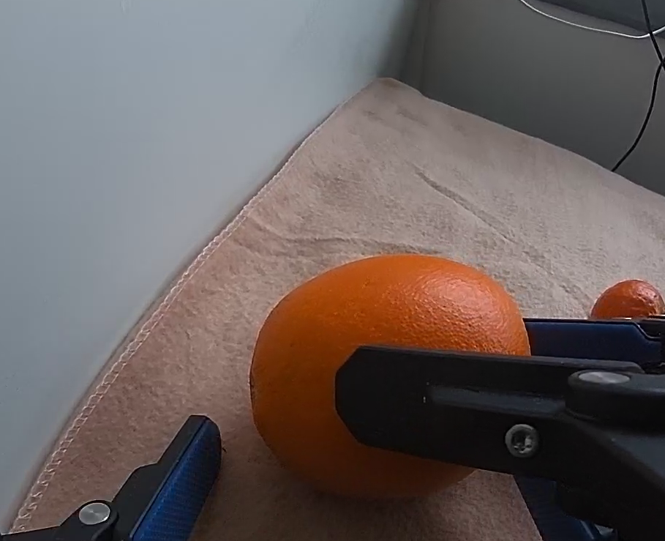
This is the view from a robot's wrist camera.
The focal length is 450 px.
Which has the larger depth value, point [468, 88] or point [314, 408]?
point [468, 88]
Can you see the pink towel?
yes
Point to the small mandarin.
[630, 300]
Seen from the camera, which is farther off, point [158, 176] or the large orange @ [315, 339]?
point [158, 176]
